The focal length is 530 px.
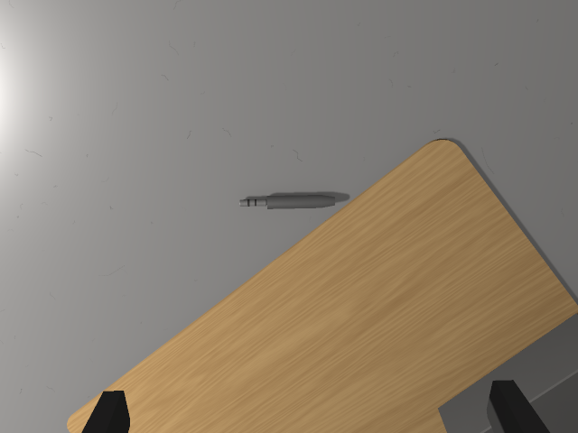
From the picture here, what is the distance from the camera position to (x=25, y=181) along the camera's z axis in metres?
0.26

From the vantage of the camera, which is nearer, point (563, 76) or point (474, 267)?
point (563, 76)

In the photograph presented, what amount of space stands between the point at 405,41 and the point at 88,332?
0.762 ft

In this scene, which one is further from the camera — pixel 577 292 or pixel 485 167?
pixel 577 292

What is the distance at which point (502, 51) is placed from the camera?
0.24 m

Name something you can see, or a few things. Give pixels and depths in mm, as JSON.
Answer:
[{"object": "plug", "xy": [291, 201], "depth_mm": 264}]

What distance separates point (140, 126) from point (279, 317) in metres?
0.13

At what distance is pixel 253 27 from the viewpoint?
0.23 m

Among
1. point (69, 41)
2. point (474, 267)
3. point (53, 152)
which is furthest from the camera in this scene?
point (474, 267)

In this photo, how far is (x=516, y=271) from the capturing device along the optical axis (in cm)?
29.5

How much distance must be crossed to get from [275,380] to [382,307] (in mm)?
82

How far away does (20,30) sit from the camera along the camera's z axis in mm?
228

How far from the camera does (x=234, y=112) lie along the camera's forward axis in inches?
9.78

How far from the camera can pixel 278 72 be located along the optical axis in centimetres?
24.1

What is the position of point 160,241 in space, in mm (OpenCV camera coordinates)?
(-68, 13, 278)

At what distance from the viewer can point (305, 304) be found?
0.30 m

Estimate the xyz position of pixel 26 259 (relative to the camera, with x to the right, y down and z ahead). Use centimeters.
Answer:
(-13.9, 2.3, 28.0)

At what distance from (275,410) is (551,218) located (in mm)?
200
